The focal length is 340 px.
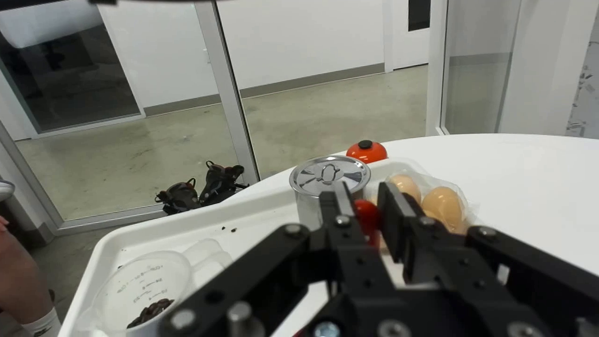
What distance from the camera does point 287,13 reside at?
2.480 m

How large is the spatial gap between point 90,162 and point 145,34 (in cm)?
90.6

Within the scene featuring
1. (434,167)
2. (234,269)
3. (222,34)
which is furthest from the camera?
(222,34)

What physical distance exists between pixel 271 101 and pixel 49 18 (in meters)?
1.540

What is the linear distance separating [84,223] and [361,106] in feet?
5.787

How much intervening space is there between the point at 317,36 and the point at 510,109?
2.042 meters

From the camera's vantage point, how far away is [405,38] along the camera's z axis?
265.4 cm

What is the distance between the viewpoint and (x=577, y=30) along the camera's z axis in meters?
0.556

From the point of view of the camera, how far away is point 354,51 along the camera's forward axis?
2.660 metres

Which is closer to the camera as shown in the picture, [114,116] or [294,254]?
[294,254]

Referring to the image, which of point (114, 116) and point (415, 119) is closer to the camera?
point (415, 119)

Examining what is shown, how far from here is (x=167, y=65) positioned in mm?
2369

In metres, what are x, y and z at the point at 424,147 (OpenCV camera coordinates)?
(0.210, -0.036, 0.573)

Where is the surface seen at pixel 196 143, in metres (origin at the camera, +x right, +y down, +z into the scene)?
(-0.650, -0.161, 2.178)

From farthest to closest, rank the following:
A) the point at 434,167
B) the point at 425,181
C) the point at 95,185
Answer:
the point at 95,185 > the point at 434,167 > the point at 425,181

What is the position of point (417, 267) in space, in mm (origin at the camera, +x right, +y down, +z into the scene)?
(40, 34, 116)

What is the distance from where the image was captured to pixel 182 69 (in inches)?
94.10

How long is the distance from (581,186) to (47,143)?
3.112 m

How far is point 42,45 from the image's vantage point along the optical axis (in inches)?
90.17

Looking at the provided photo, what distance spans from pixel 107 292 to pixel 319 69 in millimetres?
2590

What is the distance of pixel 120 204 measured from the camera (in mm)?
1735

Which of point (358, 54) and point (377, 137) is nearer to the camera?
point (377, 137)

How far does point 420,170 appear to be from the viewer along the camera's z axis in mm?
486
